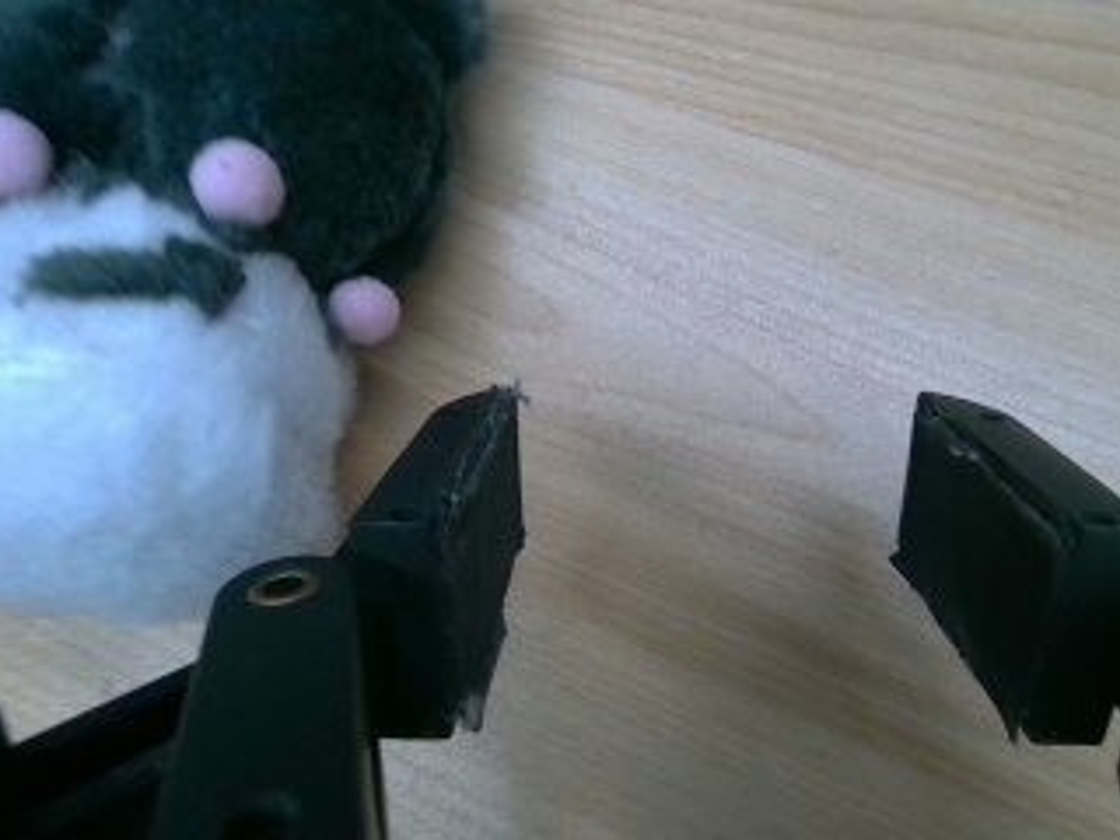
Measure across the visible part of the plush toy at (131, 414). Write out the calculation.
Real span: about 5.1 cm
Endpoints: (131, 187), (131, 617)
Span in the image = 617 - 187 = 430 px
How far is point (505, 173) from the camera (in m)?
0.140
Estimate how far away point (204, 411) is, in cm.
8.3
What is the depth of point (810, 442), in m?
0.123
